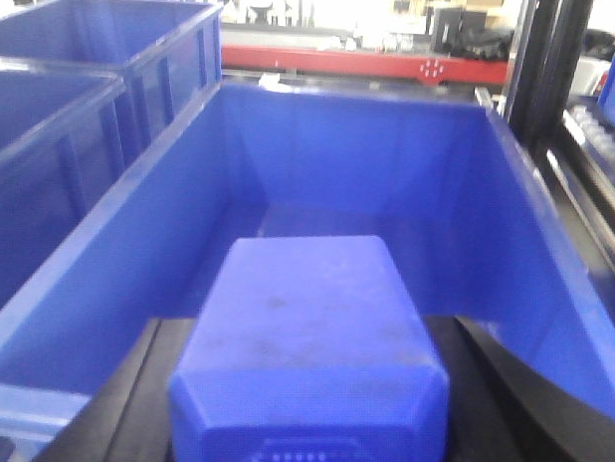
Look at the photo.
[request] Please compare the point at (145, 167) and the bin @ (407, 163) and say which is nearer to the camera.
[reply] point at (145, 167)
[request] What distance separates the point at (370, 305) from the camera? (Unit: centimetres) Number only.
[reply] 8.5
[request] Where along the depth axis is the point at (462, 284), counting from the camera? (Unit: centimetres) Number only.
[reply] 57.4
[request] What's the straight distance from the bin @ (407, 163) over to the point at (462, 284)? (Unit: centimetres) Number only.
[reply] 17.1
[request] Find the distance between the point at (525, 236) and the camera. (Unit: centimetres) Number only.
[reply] 41.7
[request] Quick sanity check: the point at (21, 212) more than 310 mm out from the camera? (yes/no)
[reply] yes
